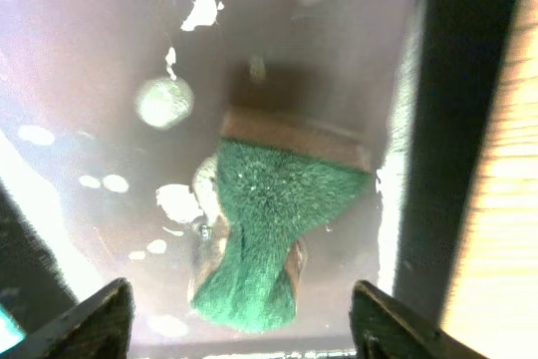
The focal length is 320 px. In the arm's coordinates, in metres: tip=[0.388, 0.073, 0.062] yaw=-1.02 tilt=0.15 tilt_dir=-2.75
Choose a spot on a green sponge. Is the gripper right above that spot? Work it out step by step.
Green sponge: at (286, 189)
Spot straight below the gripper: (242, 220)
Gap right in the image ~ 0.016 m
Gap up in the image ~ 0.013 m
Image right, in the arm's axes = (cos(yaw), sin(yaw)) = (cos(-1.02), sin(-1.02)) = (0.523, -0.852)
Image up, in the arm's axes = (-sin(yaw), cos(yaw)) = (0.852, 0.523)
Move = gap right * image right + gap up * image up = 0.016 * (0.523, -0.852) + 0.013 * (0.852, 0.523) = (0.019, -0.007) m
Target = tip + move = (0.388, 0.073) + (0.019, -0.007) = (0.407, 0.066) m
Length of the move = sqrt(0.019**2 + (-0.007)**2) = 0.02025 m
Lined up (within 0.02 m)? 0.02025 >= 0.02, so no
